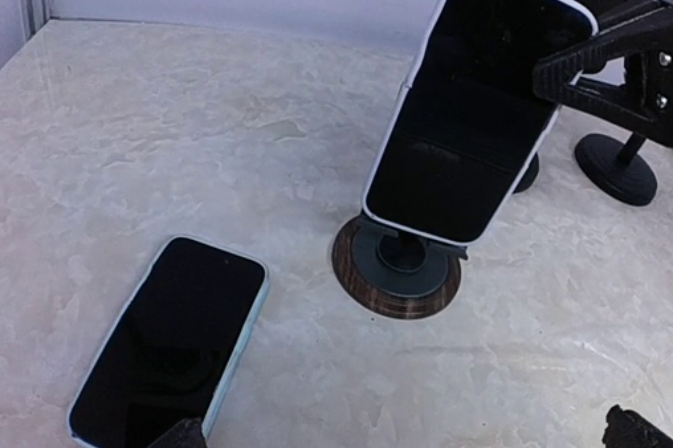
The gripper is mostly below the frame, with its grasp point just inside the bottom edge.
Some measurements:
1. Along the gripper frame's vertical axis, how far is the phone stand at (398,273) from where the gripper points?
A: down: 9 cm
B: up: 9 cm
A: down: 9 cm
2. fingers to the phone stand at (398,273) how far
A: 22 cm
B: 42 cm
A: 22 cm
